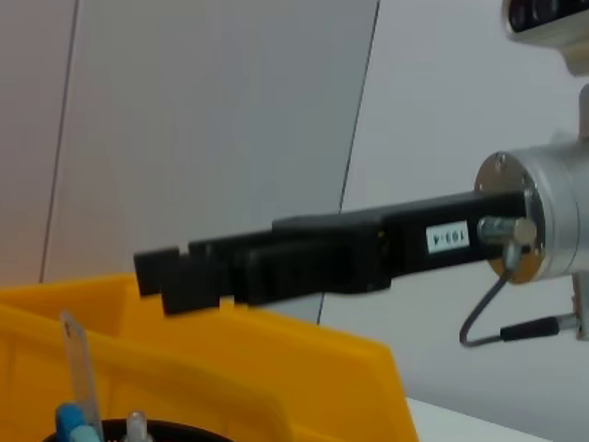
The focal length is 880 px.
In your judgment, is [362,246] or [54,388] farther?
[54,388]

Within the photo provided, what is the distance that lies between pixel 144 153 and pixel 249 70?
0.436ft

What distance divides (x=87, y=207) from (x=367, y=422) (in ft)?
0.674

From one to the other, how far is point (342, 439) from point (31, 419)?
17.1cm

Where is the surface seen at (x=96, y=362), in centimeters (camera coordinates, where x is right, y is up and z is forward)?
(-9.3, -6.7, 41.9)

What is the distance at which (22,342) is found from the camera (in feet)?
1.441

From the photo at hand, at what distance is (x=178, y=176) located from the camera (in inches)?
23.78

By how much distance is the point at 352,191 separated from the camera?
86.3 cm

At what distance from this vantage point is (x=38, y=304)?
492 mm

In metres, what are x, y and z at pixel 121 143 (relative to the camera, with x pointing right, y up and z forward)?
(-0.104, 0.047, 0.544)

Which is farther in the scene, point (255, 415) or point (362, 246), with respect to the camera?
point (255, 415)

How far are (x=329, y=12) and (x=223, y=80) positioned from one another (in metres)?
0.171

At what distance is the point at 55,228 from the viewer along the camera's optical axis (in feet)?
1.662

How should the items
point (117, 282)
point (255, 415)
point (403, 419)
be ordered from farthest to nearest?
point (117, 282) → point (403, 419) → point (255, 415)

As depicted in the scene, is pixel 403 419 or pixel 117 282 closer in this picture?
pixel 403 419

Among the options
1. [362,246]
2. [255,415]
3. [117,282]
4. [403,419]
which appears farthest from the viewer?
[117,282]

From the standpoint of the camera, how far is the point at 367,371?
1.626 feet

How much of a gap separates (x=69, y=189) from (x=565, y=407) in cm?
53.4

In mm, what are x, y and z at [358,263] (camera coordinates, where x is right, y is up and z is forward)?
(24, -16, 334)

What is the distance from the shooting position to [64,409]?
1.069 feet

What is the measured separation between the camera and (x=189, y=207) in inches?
24.57

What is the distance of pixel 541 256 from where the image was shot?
1.129 feet

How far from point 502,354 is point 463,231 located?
1.724 ft
